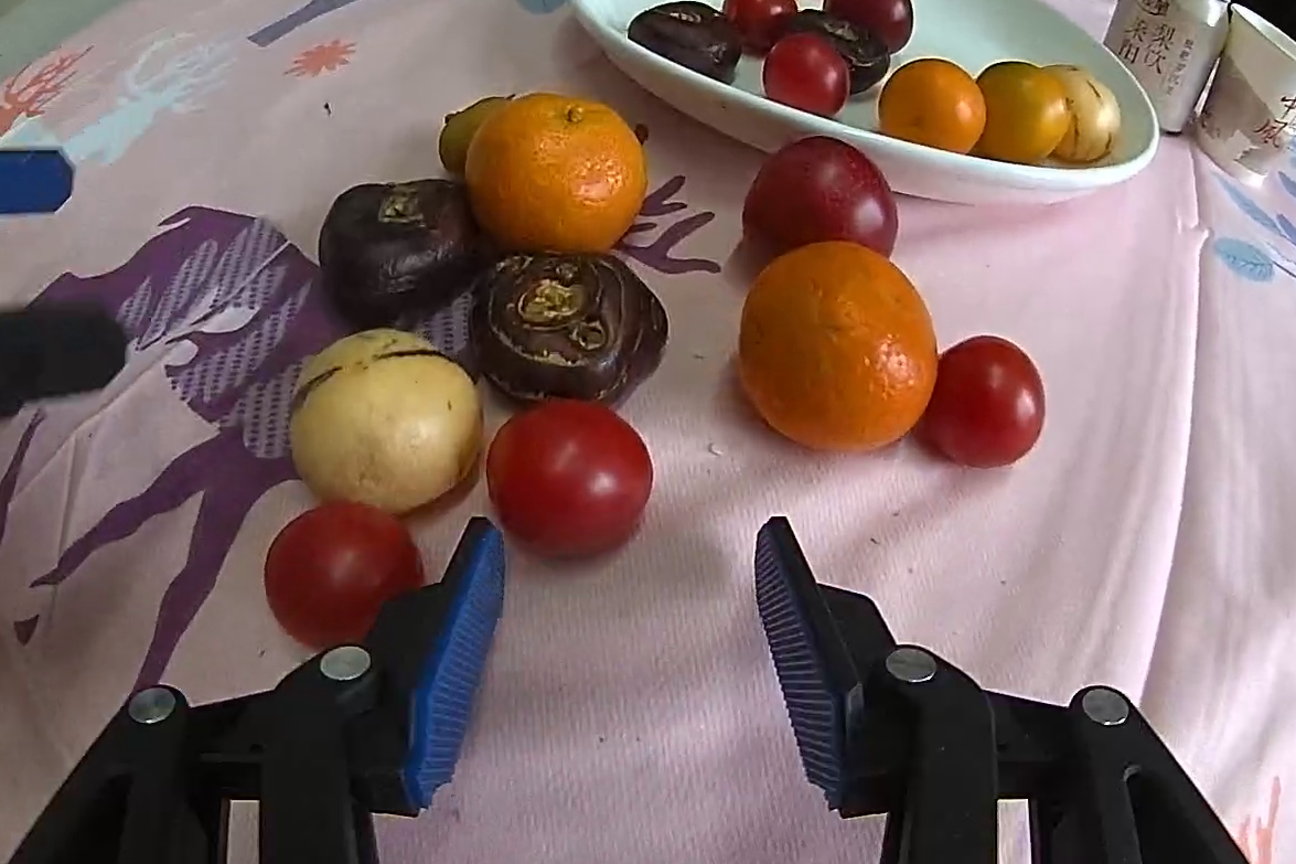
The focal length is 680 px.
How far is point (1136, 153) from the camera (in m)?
0.18
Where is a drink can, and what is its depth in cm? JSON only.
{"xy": [1169, 22], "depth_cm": 22.6}
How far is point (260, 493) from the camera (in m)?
0.14
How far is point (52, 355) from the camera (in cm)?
8.4
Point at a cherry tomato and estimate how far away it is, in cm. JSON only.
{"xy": [569, 470], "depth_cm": 11.7}
